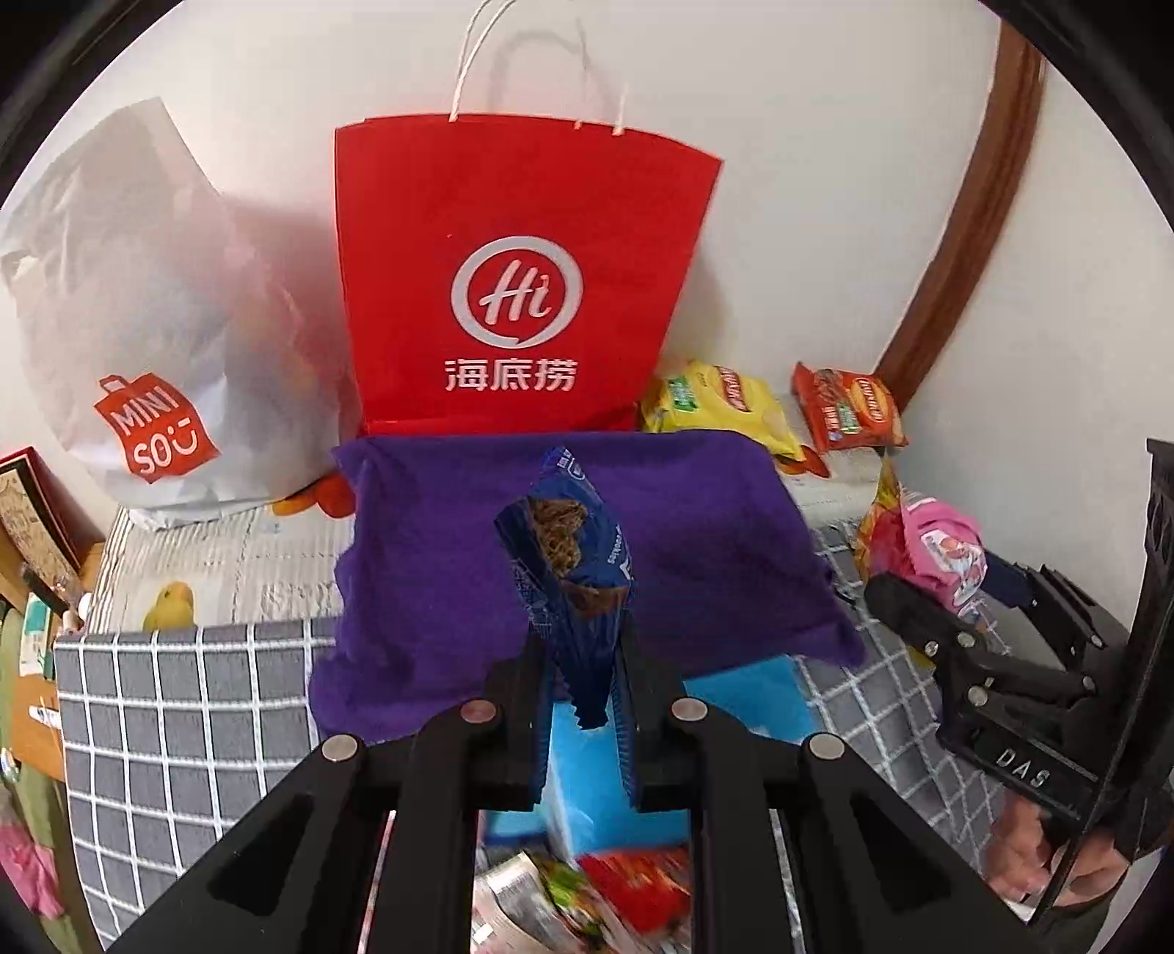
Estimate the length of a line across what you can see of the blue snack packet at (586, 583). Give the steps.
Physical span ≈ 2.5 cm
Edge pixels: (526, 606), (629, 567)
Span in pixels = √((629 - 526)² + (606 - 567)²) = 110 px
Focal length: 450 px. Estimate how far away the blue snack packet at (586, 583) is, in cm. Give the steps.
Depth = focal length × physical span / span in pixels = 450 × 2.5 / 110 = 10.2 cm
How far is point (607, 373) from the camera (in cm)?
33.5
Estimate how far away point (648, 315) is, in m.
0.299
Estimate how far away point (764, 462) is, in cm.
38.8
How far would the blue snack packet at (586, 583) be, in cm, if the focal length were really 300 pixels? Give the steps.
Depth = focal length × physical span / span in pixels = 300 × 2.5 / 110 = 6.8 cm
